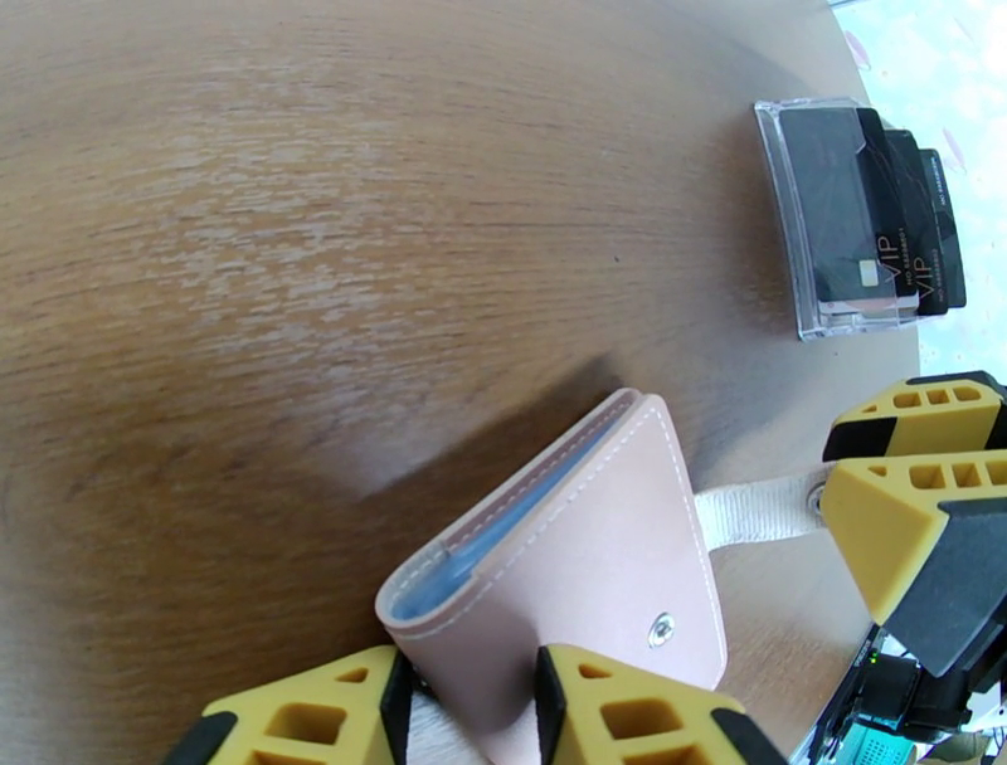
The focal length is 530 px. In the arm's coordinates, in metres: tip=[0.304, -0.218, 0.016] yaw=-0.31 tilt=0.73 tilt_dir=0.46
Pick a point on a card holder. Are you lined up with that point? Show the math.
Card holder: pixel (578, 566)
Going straight down, the gripper lands at: (495, 656)
Error right in the image: about 0.016 m
Error up in the image: about 0.016 m
Image right, in the arm's axes = (cos(yaw), sin(yaw)) = (cos(-0.31), sin(-0.31)) = (0.952, -0.305)
Image up, in the arm's axes = (-sin(yaw), cos(yaw)) = (0.305, 0.952)
Move = error right * image right + error up * image up = 0.016 * (0.952, -0.305) + 0.016 * (0.305, 0.952) = (0.020, 0.010) m
New position = tip + move = (0.304, -0.218) + (0.020, 0.010) = (0.324, -0.208) m
Distance to move = sqrt(0.020^2 + 0.010^2) = 0.022 m
Lined up (within 0.02 m)? 0.022 >= 0.02, so no
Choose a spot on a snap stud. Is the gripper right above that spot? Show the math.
Snap stud: pixel (660, 627)
Going straight down, the gripper lands at: (495, 656)
Error right in the image: about 0.045 m
Error up in the image: about -0.007 m, after correcting for the viewing angle (in raw pixels, the point is above the landing spot)
Image right, in the arm's axes = (cos(yaw), sin(yaw)) = (cos(-0.31), sin(-0.31)) = (0.952, -0.305)
Image up, in the arm's axes = (-sin(yaw), cos(yaw)) = (0.305, 0.952)
Move = error right * image right + error up * image up = 0.045 * (0.952, -0.305) + (-0.007) * (0.305, 0.952) = (0.041, -0.020) m
New position = tip + move = (0.304, -0.218) + (0.041, -0.020) = (0.345, -0.238) m
Distance to move = sqrt(0.041^2 + (-0.020)^2) = 0.046 m
Lined up (within 0.02 m)? 0.046 >= 0.02, so no
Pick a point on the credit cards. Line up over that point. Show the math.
Credit cards: pixel (880, 227)
Going straight down, the gripper lands at: (495, 656)
Error right in the image: about 0.167 m
Error up in the image: about 0.118 m
Image right, in the arm's axes = (cos(yaw), sin(yaw)) = (cos(-0.31), sin(-0.31)) = (0.952, -0.305)
Image up, in the arm's axes = (-sin(yaw), cos(yaw)) = (0.305, 0.952)
Move = error right * image right + error up * image up = 0.167 * (0.952, -0.305) + 0.118 * (0.305, 0.952) = (0.195, 0.061) m
New position = tip + move = (0.304, -0.218) + (0.195, 0.061) = (0.499, -0.157) m
Distance to move = sqrt(0.195^2 + 0.061^2) = 0.204 m
Already lined up (within 0.02 m)? 0.204 >= 0.02, so no
